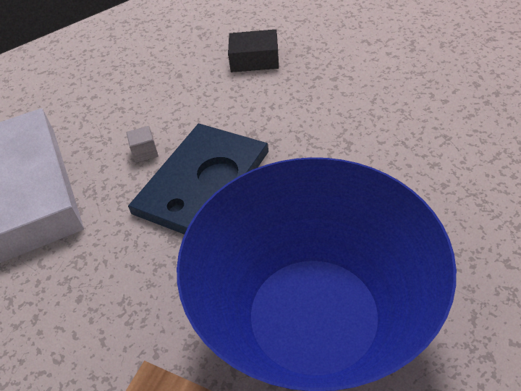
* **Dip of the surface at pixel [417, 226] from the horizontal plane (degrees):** 67
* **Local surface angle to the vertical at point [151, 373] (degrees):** 90
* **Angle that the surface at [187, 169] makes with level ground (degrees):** 0
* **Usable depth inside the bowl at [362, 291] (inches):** 2.6
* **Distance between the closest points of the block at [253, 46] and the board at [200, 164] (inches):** 3.6
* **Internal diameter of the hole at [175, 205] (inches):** 0.5
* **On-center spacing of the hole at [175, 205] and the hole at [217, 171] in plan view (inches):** 1.8
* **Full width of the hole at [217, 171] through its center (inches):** 1.3
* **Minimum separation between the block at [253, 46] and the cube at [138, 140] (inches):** 4.7
